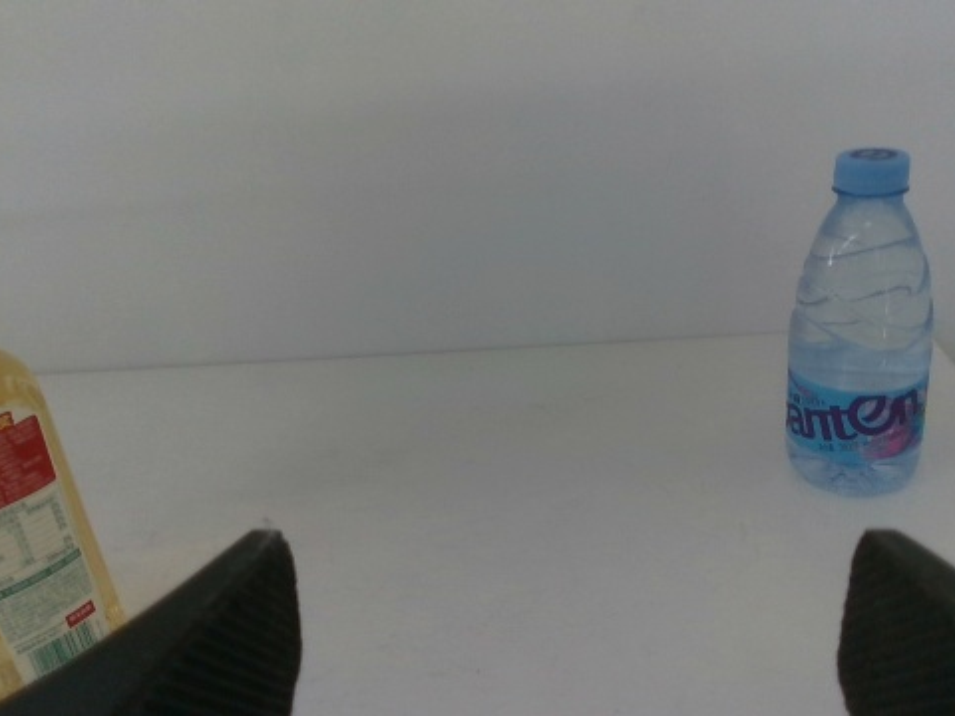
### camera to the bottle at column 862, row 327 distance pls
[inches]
roughly 16 in

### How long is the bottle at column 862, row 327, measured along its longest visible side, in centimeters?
roughly 17 cm

